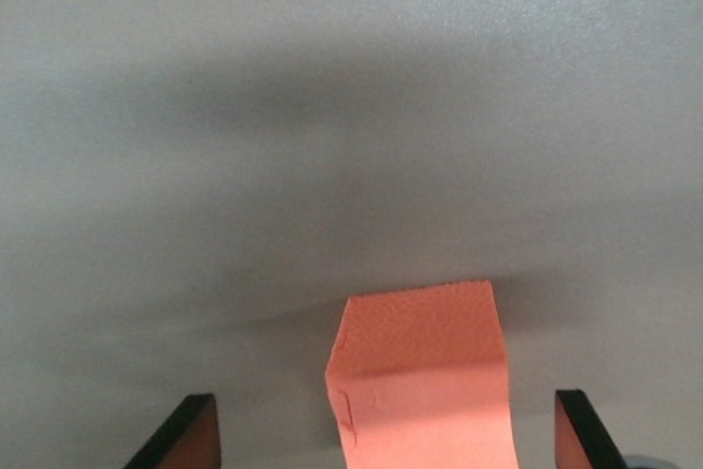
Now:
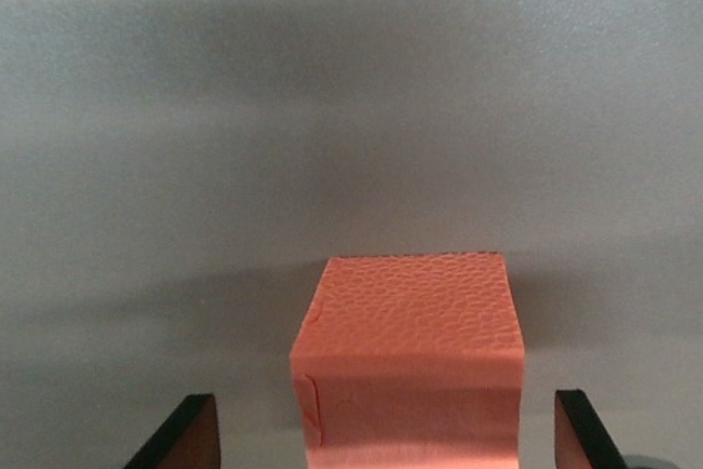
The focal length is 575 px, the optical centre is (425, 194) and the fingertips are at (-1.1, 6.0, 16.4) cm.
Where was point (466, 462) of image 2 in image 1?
[473, 449]
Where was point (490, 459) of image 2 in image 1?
[492, 444]
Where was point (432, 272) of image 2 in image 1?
[433, 301]
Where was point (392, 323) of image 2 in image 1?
[403, 343]
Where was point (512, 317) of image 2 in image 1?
[497, 329]
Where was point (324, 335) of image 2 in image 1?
[350, 357]
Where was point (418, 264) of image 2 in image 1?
[421, 295]
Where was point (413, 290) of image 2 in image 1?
[418, 316]
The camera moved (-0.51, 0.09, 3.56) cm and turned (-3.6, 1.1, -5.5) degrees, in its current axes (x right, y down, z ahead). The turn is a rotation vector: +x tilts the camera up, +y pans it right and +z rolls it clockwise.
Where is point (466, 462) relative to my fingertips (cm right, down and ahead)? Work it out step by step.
Same point in image 1: (473, 449)
Lens distortion: small
Corrected for the turn = (473, 449) rotated by (3.6, -1.1, 5.5) degrees = (439, 409)
Parallax in y = 409 - 462 = -53 px
Pixels from centre = 409 - 194 = 215 px
Depth = (focal length * move down - pixels from centre * move ahead) / parallax = (575 * 0.09 - 215 * 3.56) / (-53) = (51.75 - 765.4) / (-53) = -713.65 / (-53) = 13.5 cm
Right of the camera = (x - centre x) * depth / focal length = (466 - 425) * 13.5 / 575 = 1.0 cm
Down from the camera = (y - centre y) * depth / focal length = (462 - 194) * 13.5 / 575 = 6.3 cm
Offset = (right, down, depth) - fingertips = (1.0, 6.3, 13.5) - (-1.1, 6.0, 16.4) = (2.1, 0.3, -2.9) cm
Between the fingers? maybe
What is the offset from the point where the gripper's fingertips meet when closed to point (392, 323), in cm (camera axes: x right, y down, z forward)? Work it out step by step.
Same point in image 1: (403, 343)
Lens distortion: small
Corrected for the turn = (403, 343) rotated by (3.6, -1.1, 5.5) degrees = (380, 302)
Parallax in y = 302 - 323 = -21 px
Pixels from centre = 302 - 194 = 108 px
Depth = (focal length * move down - pixels from centre * move ahead) / parallax = (575 * 0.09 - 108 * 3.56) / (-21) = (51.75 - 384.48) / (-21) = -332.73 / (-21) = 15.8 cm
Right of the camera = (x - centre x) * depth / focal length = (392 - 425) * 15.8 / 575 = -0.9 cm
Down from the camera = (y - centre y) * depth / focal length = (323 - 194) * 15.8 / 575 = 3.5 cm
Offset = (right, down, depth) - fingertips = (-0.9, 3.5, 15.8) - (-1.1, 6.0, 16.4) = (0.2, -2.5, -0.6) cm
Between the fingers? no
